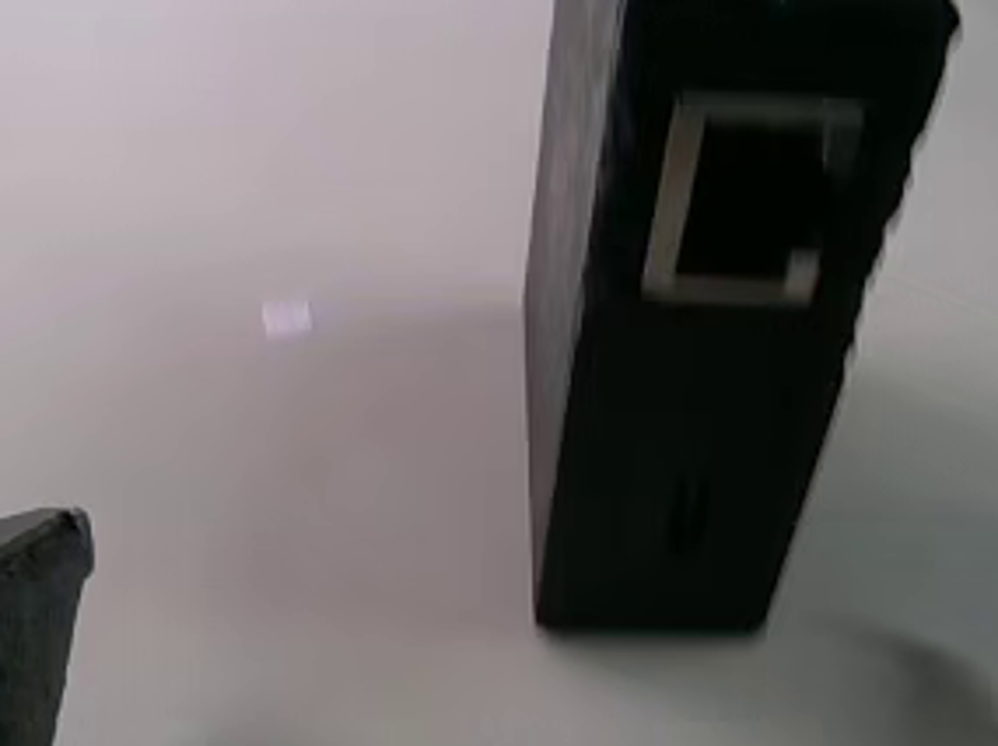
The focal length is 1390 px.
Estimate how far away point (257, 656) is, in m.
0.11
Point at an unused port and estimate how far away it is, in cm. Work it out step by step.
Location: (754, 162)
Opposite edges: (733, 301), (770, 98)
Span in pixels = sqrt((770 - 733)^2 + (301 - 98)^2) = 206 px
Real span ≈ 1.3 cm
Depth = focal length * real span / span in pixels = 1390 * 1.3 / 206 = 8.8 cm
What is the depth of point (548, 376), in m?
0.11
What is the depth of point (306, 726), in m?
0.11
